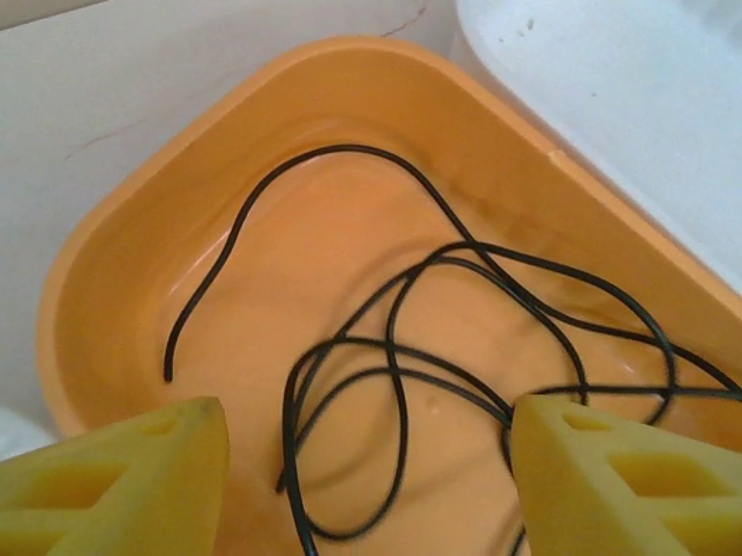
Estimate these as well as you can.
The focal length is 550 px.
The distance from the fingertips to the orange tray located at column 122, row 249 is 0.117 m.
